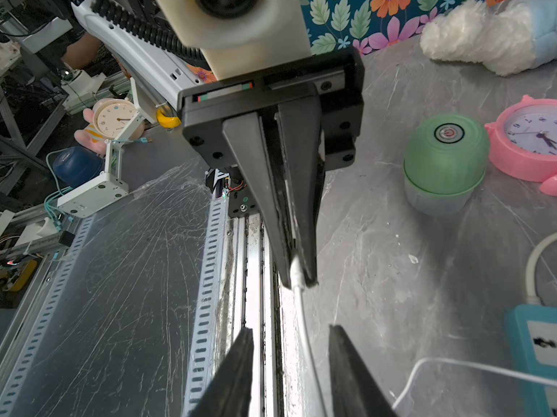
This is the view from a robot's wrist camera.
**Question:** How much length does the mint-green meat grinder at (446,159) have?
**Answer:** 12.5 centimetres

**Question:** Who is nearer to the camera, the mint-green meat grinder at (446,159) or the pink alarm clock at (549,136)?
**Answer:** The mint-green meat grinder

